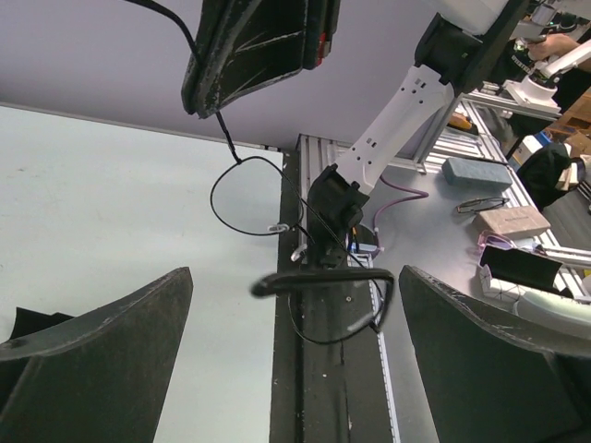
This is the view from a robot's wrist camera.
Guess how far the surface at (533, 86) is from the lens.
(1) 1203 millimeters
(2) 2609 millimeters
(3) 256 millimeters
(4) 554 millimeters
(1)
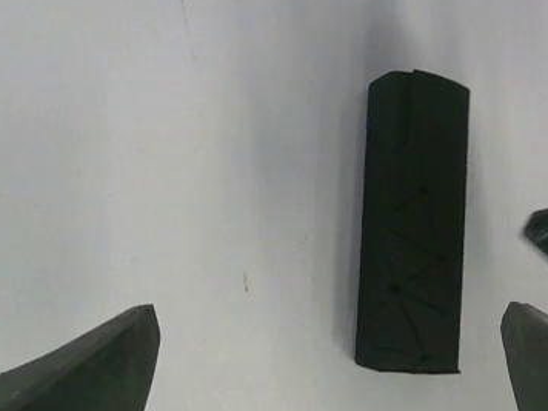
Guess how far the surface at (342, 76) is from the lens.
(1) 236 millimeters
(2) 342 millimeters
(2)
